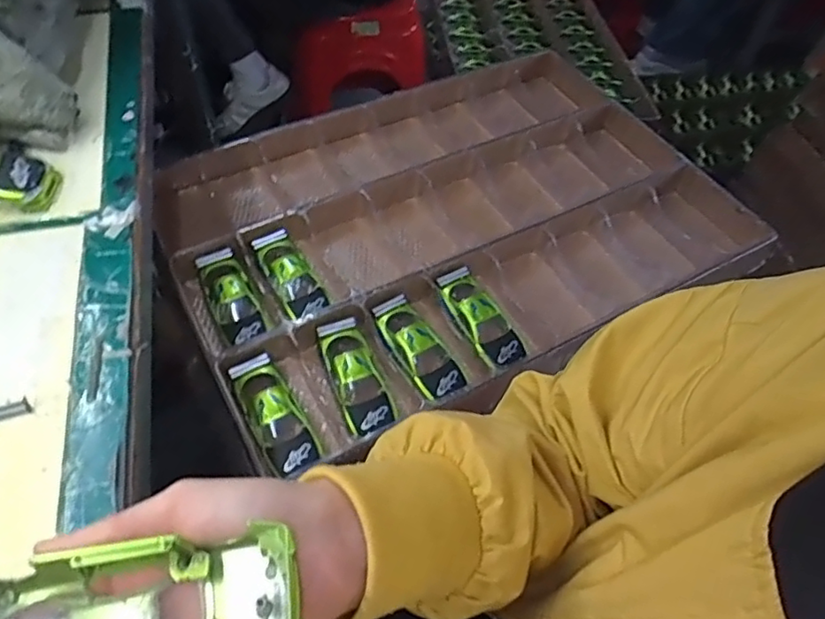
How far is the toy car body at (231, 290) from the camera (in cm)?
69.1
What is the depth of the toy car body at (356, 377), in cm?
63.6
